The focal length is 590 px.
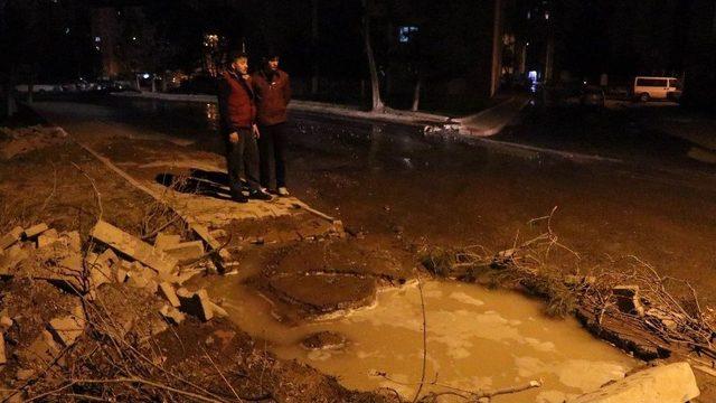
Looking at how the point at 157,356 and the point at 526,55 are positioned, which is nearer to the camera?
the point at 157,356

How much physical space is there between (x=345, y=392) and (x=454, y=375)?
80 centimetres

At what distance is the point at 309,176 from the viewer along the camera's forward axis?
10461 mm

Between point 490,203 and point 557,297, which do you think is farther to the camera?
point 490,203

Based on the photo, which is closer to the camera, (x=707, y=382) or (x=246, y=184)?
(x=707, y=382)

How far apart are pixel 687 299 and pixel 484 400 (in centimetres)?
274

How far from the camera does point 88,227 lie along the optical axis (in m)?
5.99

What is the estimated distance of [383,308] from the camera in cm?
495

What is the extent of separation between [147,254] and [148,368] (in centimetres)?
182

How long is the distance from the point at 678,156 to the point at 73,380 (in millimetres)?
15002

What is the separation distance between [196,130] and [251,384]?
14.4 metres

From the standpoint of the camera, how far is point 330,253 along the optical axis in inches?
235

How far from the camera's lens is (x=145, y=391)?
3.34 metres

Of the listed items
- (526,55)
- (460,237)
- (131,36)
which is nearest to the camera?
(460,237)

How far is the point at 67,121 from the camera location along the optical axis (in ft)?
60.3

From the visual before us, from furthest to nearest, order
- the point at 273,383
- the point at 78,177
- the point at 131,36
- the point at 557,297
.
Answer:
the point at 131,36
the point at 78,177
the point at 557,297
the point at 273,383

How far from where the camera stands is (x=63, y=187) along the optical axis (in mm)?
7664

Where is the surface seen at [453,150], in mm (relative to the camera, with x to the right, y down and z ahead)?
(2295, -1221, 14062)

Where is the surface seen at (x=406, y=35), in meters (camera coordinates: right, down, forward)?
(2.49, -8.50, 29.98)

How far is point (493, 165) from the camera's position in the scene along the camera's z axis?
39.7 ft

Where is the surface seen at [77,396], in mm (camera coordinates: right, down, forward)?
(-1476, 1028, 3088)

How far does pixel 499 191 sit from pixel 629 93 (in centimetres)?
3145

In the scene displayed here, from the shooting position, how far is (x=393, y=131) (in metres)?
17.9
